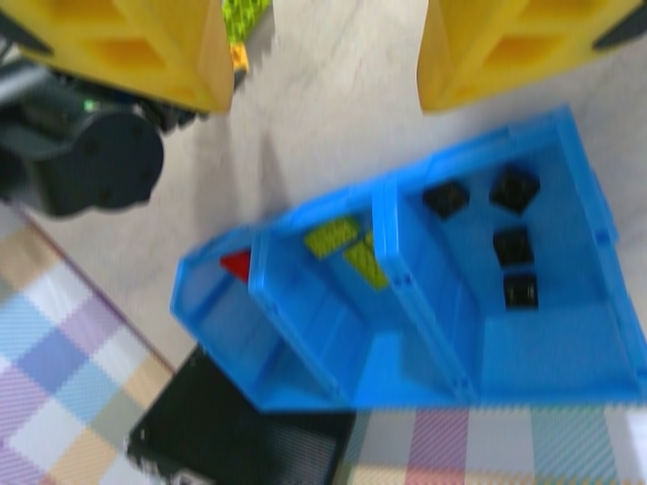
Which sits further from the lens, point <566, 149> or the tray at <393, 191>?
The tray at <393, 191>
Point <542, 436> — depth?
~51.2 centimetres
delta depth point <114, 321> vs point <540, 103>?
~49.5 centimetres
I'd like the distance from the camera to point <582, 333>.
~38.4 centimetres
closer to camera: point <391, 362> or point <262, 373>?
Point <391, 362>
